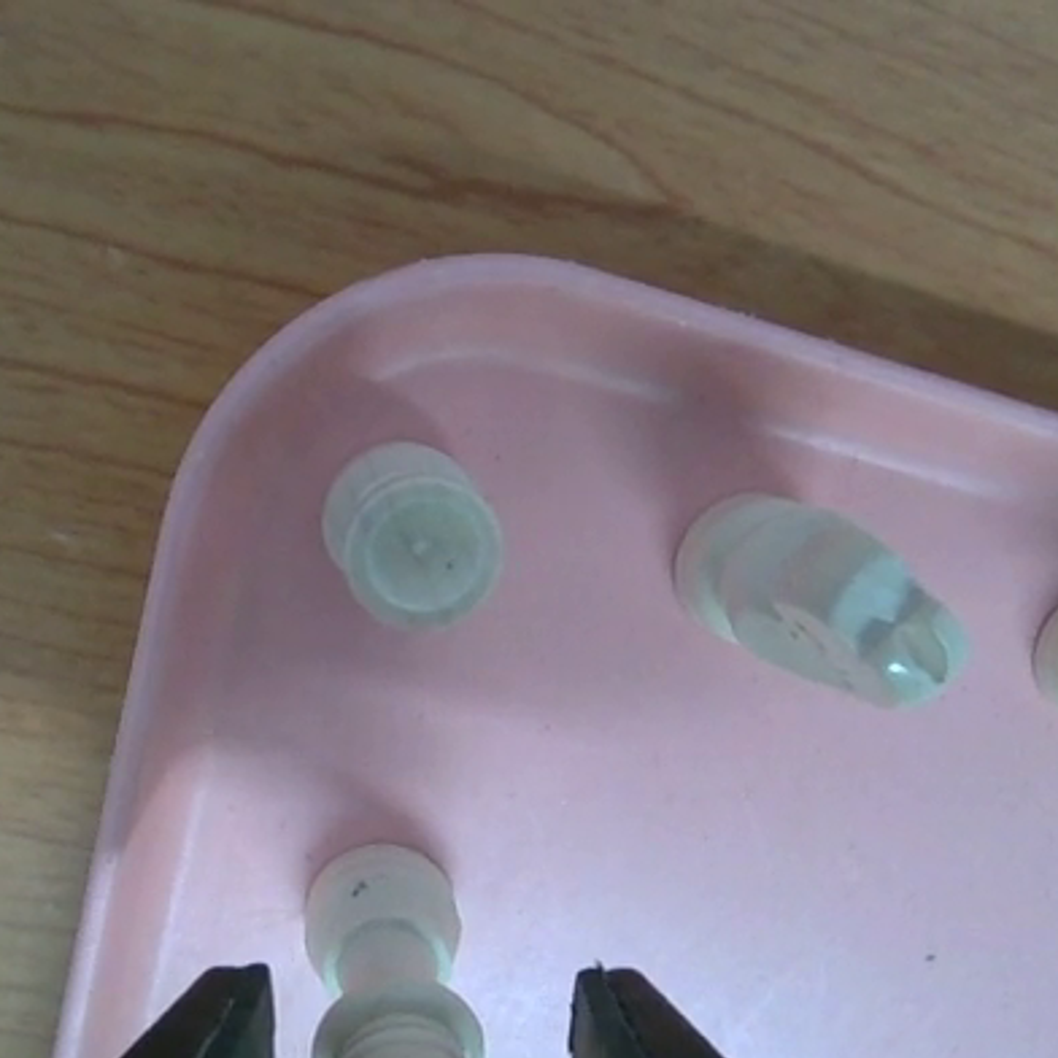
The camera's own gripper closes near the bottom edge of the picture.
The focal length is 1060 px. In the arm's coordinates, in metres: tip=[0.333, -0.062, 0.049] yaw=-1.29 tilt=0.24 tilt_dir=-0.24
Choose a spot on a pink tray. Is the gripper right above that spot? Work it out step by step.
Pink tray: at (983, 932)
Going straight down, the gripper lands at: (426, 1033)
Error right in the picture ~ 0.080 m
Error up in the picture ~ -0.013 m, ignoring height (the point only appears above the landing spot because of the viewpoint)
Picture right, in the arm's axes = (cos(yaw), sin(yaw)) = (cos(-1.29), sin(-1.29)) = (0.277, -0.961)
Picture up, in the arm's axes = (-sin(yaw), cos(yaw)) = (0.961, 0.277)
Move = error right * picture right + error up * picture up = 0.080 * (0.277, -0.961) + (-0.013) * (0.961, 0.277) = (0.010, -0.080) m
Goal = tip + move = (0.333, -0.062) + (0.010, -0.080) = (0.343, -0.142) m
Distance to move = sqrt(0.010**2 + (-0.080)**2) = 0.081 m
Lined up (within 0.02 m)? 0.081 >= 0.02, so no
